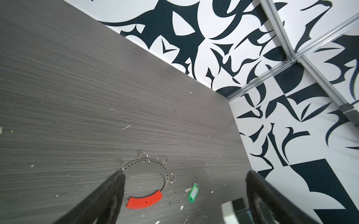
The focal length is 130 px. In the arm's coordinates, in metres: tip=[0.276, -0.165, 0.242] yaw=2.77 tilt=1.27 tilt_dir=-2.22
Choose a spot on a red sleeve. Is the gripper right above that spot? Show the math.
Red sleeve: at (144, 201)
Going straight down, the gripper lands at: (99, 204)
Gap right in the image ≈ 0.086 m
Gap up in the image ≈ 0.008 m
Image right, in the arm's axes = (cos(yaw), sin(yaw)) = (cos(2.77), sin(2.77)) = (-0.932, 0.363)
Image up, in the arm's axes = (-sin(yaw), cos(yaw)) = (-0.363, -0.932)
Move = gap right · image right + gap up · image up = 0.086 · (-0.932, 0.363) + 0.008 · (-0.363, -0.932) = (-0.083, 0.024) m
New position = tip + move = (0.276, -0.165) + (-0.083, 0.024) = (0.193, -0.141) m
Length of the move = √((-0.083)² + 0.024²) = 0.086 m
Lined up (within 0.02 m)? 0.086 ≥ 0.02, so no
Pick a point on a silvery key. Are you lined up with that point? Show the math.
Silvery key: at (187, 189)
Going straight down, the gripper lands at: (99, 204)
Gap right in the image ≈ 0.212 m
Gap up in the image ≈ 0.039 m
Image right, in the arm's axes = (cos(yaw), sin(yaw)) = (cos(2.77), sin(2.77)) = (-0.932, 0.363)
Image up, in the arm's axes = (-sin(yaw), cos(yaw)) = (-0.363, -0.932)
Move = gap right · image right + gap up · image up = 0.212 · (-0.932, 0.363) + 0.039 · (-0.363, -0.932) = (-0.212, 0.041) m
New position = tip + move = (0.276, -0.165) + (-0.212, 0.041) = (0.064, -0.124) m
Length of the move = √((-0.212)² + 0.041²) = 0.216 m
Lined up (within 0.02 m)? 0.216 ≥ 0.02, so no
